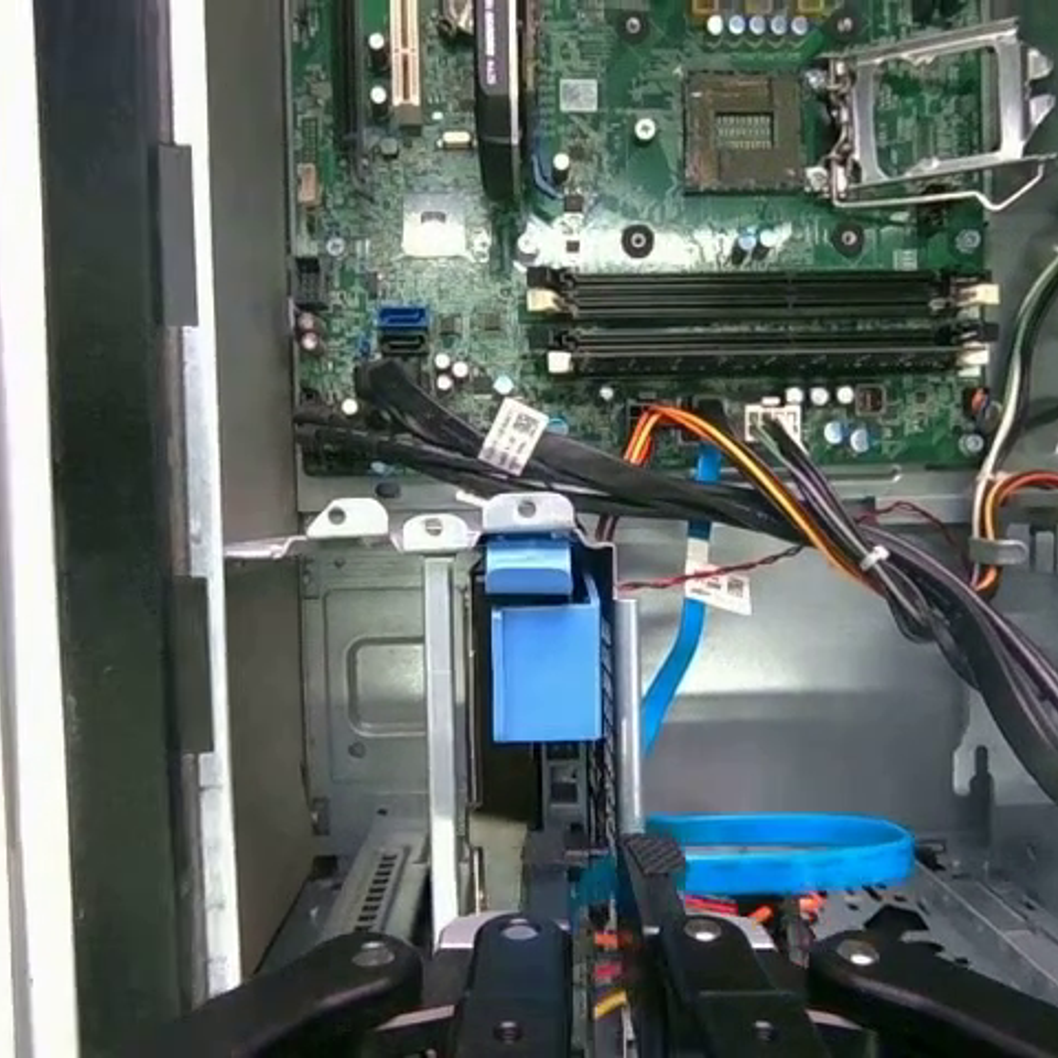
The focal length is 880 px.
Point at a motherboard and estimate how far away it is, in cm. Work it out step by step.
Position in the image: (560, 208)
Edge pixels: (292, 233), (984, 233)
Apparent span = 984 − 292 = 692 px
Physical span ≈ 24.2 cm
Depth = focal length × physical span ÷ apparent span = 880 × 24.2 ÷ 692 = 30.8 cm
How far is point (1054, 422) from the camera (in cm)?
31.7
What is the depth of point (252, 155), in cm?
25.3
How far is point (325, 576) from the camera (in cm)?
31.7
